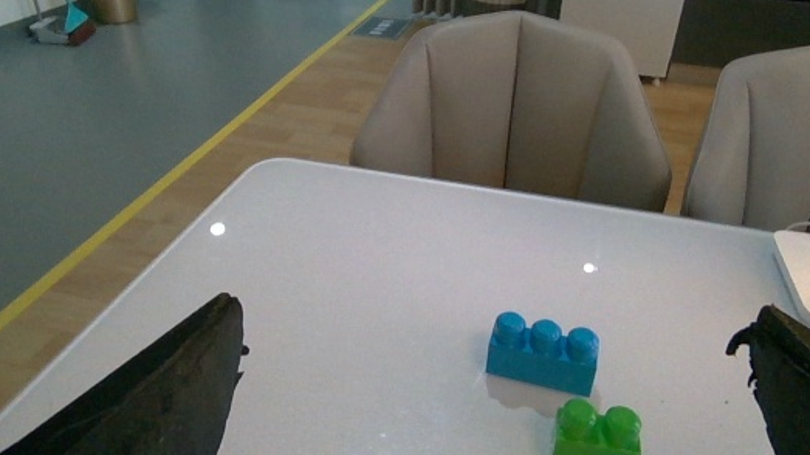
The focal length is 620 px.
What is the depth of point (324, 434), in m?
0.512
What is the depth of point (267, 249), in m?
0.739
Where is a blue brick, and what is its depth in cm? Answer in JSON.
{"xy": [541, 356], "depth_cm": 53.6}
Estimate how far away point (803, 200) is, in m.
0.901
